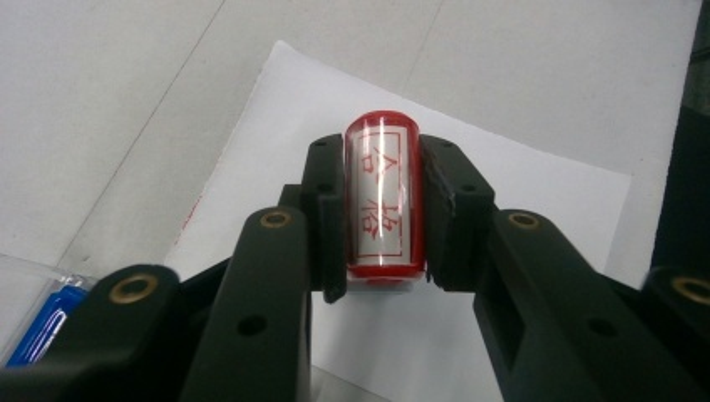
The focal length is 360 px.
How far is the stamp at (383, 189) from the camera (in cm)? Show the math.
Real size: about 4.9 cm
Edge pixels: (381, 111), (386, 281)
Size in the image = sqrt((386 - 381)^2 + (281 - 111)^2) = 170 px
Distance = focal length * real size / size in the image = 360 * 4.9 / 170 = 10.4 cm
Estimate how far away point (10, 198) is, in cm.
14.0
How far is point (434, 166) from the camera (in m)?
0.096
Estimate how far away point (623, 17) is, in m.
0.163
